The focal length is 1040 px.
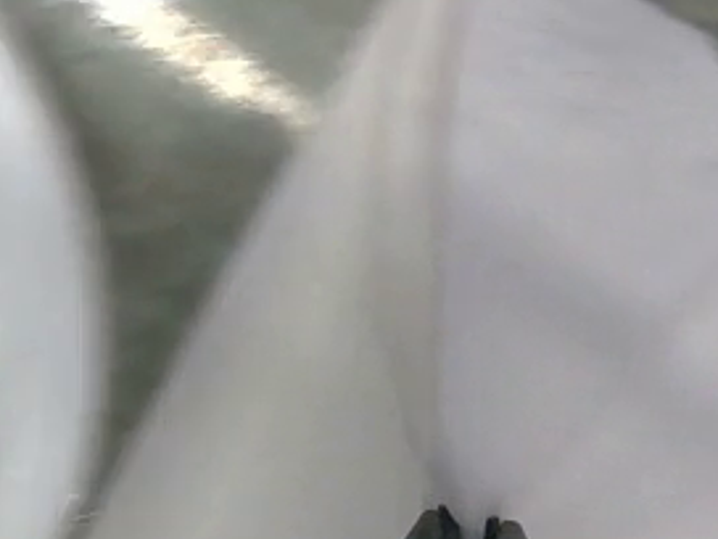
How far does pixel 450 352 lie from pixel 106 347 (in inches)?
2.89

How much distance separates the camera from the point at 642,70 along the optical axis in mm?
234

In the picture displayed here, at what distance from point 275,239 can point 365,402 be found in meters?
0.041

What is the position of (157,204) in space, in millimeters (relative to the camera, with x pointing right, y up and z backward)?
(-40, 12, -224)

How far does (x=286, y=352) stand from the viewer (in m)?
0.230

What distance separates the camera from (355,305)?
0.758 ft

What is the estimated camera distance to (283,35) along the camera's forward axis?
0.224m

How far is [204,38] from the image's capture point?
22.2 centimetres

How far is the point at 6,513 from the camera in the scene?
0.215 m

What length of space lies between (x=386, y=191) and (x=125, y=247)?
55 mm

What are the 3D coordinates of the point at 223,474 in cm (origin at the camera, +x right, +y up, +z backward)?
(-3.0, -4.5, -23.0)

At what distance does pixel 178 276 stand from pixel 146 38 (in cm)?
4.7

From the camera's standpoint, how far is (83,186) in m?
0.222

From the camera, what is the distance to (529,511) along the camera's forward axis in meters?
0.239

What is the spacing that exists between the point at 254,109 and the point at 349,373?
59 millimetres

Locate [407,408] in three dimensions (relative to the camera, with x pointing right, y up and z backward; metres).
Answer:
(0.011, -0.031, -0.235)

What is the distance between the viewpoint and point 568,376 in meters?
0.238

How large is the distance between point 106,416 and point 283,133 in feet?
0.230
